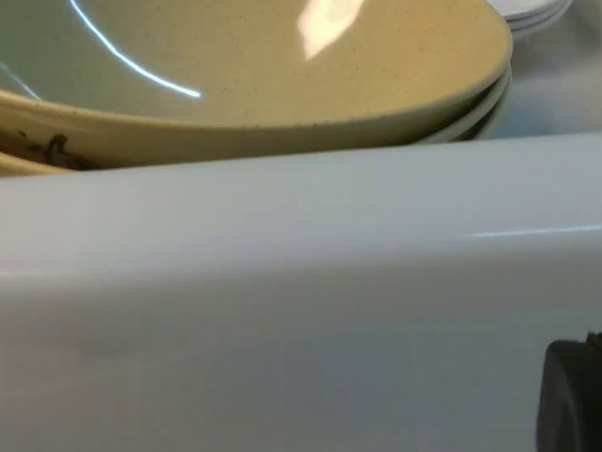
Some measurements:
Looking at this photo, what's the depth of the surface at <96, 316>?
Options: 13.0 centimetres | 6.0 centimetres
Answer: 13.0 centimetres
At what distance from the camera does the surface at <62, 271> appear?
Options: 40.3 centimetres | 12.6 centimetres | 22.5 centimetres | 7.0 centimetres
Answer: 12.6 centimetres
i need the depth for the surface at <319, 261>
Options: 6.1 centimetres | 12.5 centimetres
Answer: 12.5 centimetres
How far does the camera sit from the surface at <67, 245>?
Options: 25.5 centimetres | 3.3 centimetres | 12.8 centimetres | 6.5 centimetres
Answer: 12.8 centimetres
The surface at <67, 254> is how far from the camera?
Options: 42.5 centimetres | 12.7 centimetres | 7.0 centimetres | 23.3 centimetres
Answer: 12.7 centimetres
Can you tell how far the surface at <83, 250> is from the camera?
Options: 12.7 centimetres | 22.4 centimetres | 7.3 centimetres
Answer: 12.7 centimetres
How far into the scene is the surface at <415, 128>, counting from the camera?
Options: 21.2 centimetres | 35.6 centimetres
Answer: 21.2 centimetres
